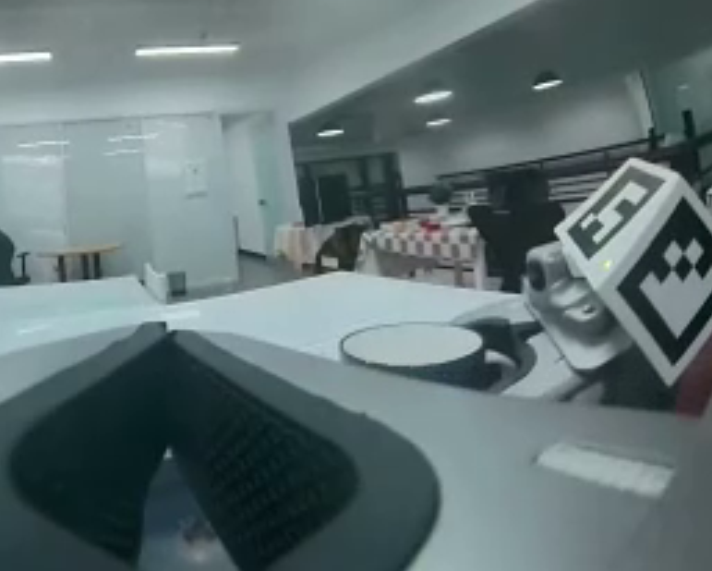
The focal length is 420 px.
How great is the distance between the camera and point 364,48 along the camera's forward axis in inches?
175.23

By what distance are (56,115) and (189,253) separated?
267.2 centimetres

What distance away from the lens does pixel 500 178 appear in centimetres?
215.4

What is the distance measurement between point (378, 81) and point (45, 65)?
4.372 metres

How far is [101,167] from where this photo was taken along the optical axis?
4607 mm

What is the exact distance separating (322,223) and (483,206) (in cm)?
257.5

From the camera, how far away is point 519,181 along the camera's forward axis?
2.070 m

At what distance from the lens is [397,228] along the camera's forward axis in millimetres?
3323

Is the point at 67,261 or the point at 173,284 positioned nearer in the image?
the point at 67,261

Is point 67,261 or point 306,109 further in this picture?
point 306,109

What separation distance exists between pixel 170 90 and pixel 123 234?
2158mm

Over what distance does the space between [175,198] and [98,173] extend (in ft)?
3.704

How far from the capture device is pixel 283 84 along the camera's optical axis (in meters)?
5.830

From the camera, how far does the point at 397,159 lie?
676.0 centimetres

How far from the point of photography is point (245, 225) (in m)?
5.921

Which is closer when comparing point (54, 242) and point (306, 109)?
point (54, 242)

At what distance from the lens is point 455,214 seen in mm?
3458

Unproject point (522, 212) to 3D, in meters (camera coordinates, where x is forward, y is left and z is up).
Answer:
(2.097, -0.788, 0.303)

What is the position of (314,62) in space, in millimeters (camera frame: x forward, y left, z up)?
(5247, 390, 2955)

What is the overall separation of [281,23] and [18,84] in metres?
3.917

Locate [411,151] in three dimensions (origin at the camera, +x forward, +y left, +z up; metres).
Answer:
(6.880, -0.967, 2.073)
